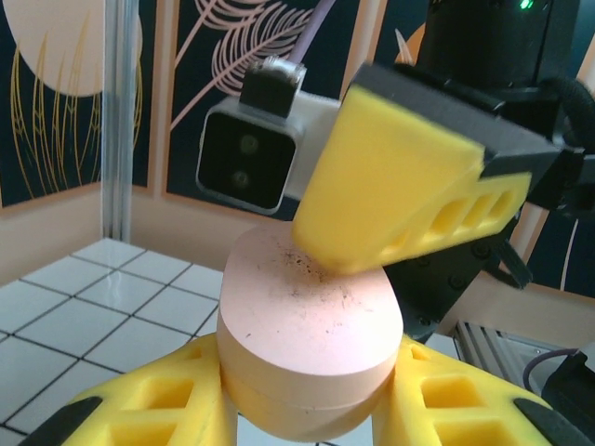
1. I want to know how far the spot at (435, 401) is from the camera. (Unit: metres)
~0.07m
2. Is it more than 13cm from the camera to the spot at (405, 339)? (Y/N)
N
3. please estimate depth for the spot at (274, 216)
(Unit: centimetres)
~72cm
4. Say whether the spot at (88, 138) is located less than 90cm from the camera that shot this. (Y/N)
Y
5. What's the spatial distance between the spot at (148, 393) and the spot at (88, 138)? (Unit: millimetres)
~723mm
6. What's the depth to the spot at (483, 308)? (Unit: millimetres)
~691mm
